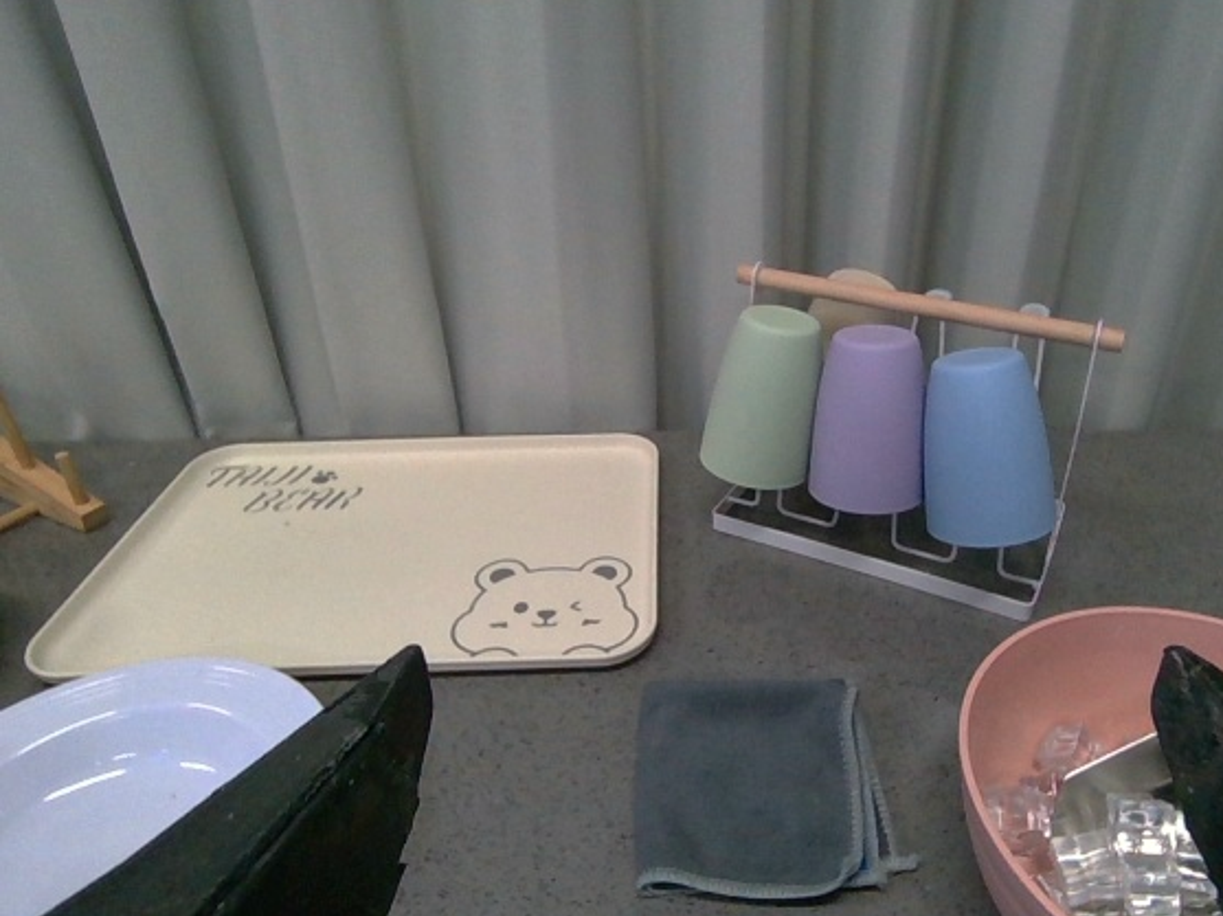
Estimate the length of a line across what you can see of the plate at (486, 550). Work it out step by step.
Physical size ≈ 38.4 cm
Edge pixels: (99, 564), (654, 548)
Size in the image = sqrt((654 - 99)^2 + (564 - 548)^2) = 555 px
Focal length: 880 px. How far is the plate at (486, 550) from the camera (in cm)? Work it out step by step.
Depth = focal length * physical size / size in the image = 880 * 38.4 / 555 = 60.9 cm
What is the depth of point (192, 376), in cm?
74.1
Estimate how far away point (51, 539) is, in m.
0.65
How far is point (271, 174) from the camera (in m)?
0.67
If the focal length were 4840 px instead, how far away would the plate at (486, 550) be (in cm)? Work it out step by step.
Depth = focal length * physical size / size in the image = 4840 * 38.4 / 555 = 334.9 cm
